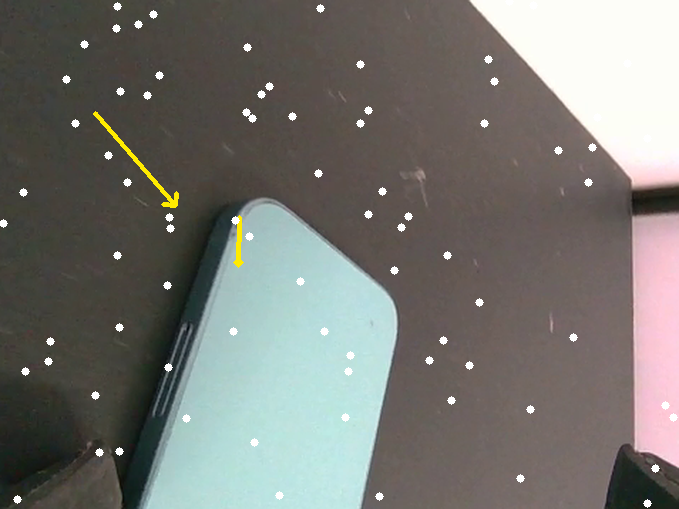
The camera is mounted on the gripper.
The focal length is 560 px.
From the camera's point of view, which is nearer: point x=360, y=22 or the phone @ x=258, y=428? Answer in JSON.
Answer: {"estimate": "phone @ x=258, y=428"}
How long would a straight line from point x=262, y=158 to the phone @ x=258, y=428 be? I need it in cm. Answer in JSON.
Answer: {"estimate_cm": 6.1}
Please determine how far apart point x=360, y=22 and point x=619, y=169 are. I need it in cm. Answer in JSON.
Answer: {"estimate_cm": 43.6}
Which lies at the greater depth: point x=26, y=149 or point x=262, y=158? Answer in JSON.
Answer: {"estimate": "point x=262, y=158"}
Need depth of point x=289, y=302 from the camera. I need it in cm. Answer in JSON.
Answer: {"estimate_cm": 12.9}
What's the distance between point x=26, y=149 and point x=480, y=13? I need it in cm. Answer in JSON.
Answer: {"estimate_cm": 21.0}
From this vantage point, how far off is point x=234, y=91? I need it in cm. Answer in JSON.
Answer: {"estimate_cm": 12.7}
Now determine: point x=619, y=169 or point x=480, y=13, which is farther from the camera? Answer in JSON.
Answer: {"estimate": "point x=619, y=169"}
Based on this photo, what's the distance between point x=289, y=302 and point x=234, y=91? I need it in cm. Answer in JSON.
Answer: {"estimate_cm": 4.8}
